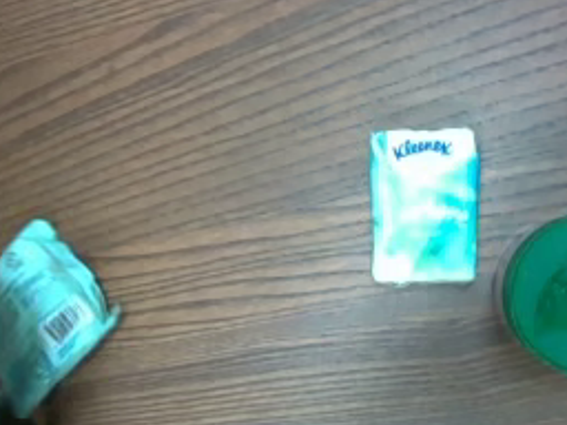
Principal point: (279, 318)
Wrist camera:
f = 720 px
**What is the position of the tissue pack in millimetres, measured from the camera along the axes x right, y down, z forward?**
(71, -55, 349)

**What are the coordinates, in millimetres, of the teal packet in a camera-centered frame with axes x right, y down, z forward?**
(-134, 0, 408)

